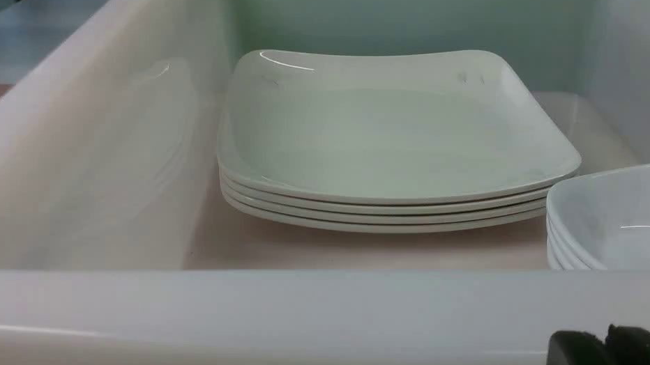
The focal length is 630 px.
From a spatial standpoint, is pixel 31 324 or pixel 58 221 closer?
pixel 31 324

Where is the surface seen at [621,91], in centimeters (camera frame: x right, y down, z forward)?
(24.3, -7.5, 51.0)

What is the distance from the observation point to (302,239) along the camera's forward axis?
1.313 ft

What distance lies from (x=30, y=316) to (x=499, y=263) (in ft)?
0.943

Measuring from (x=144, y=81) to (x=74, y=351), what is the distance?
0.232 meters

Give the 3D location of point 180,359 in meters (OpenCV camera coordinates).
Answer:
(-0.032, 0.039, 0.139)

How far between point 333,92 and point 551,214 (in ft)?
0.847

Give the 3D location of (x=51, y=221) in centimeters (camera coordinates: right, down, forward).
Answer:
(-10.1, 1.5, 24.2)

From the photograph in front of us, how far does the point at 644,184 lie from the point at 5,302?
13.11 inches

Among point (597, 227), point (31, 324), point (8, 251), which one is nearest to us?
point (31, 324)

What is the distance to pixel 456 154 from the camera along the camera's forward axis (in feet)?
1.476

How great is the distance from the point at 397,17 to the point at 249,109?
18.1 centimetres

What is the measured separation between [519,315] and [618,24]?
0.456 m

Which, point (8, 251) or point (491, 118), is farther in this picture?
point (491, 118)

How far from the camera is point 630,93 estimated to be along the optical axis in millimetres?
494

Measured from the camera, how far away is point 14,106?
24.9 cm

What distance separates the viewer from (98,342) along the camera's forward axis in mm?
141

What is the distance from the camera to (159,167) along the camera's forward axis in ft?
1.184

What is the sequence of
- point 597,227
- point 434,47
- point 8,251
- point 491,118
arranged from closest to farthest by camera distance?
1. point 8,251
2. point 597,227
3. point 491,118
4. point 434,47

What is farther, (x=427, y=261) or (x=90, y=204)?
(x=427, y=261)

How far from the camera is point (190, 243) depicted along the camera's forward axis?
1.304 ft

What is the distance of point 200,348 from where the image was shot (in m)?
0.138

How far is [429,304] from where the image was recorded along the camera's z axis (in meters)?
0.144
